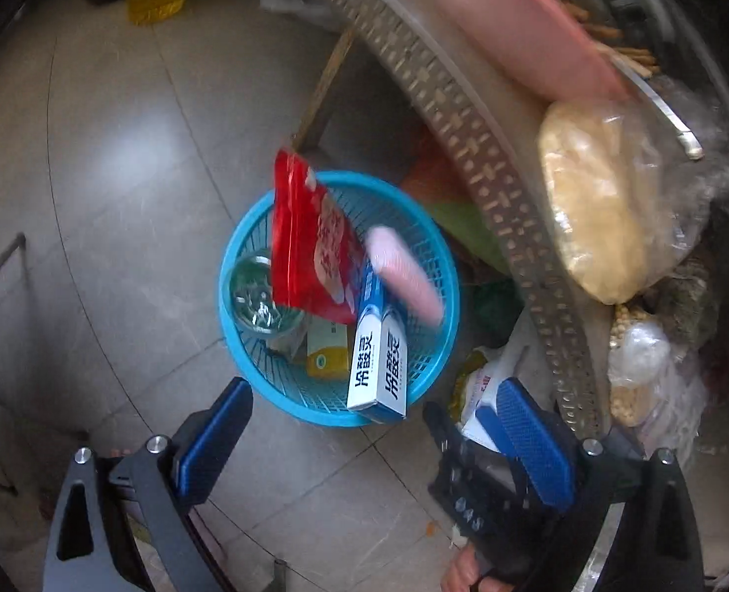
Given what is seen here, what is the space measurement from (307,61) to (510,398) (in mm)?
716

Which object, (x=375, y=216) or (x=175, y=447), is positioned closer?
(x=175, y=447)

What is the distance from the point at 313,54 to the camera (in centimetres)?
52.0

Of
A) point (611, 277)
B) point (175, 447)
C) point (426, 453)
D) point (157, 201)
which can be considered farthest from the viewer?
point (426, 453)

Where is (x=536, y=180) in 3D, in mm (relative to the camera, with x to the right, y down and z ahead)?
(129, -88, 191)

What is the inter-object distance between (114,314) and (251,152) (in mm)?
351

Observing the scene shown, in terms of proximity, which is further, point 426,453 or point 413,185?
point 426,453

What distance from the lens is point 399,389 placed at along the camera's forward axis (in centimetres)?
26.5

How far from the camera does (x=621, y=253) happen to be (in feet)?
0.584

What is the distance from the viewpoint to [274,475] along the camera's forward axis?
1.394ft

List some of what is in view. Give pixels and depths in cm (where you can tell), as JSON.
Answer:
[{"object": "pink sponge", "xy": [404, 276]}, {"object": "blue basket", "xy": [437, 362], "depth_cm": 31.4}]

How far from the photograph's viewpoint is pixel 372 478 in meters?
0.492

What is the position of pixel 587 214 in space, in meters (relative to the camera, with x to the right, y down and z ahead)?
(0.166, -0.062, 0.178)

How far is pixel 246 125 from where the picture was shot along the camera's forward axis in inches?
18.04

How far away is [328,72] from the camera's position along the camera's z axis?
0.994 ft

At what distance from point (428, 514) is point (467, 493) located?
1.712 feet

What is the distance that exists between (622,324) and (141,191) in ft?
2.147

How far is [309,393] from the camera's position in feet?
1.037
